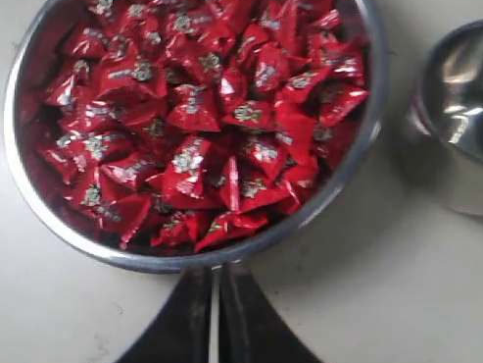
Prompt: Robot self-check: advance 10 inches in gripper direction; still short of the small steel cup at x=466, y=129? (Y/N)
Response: N

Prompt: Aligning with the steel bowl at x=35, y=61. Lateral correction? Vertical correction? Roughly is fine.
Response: left: 5 inches / up: 1 inch

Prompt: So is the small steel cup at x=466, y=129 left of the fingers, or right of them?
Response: right

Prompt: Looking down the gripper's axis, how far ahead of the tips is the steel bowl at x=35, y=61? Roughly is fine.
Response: 9 inches

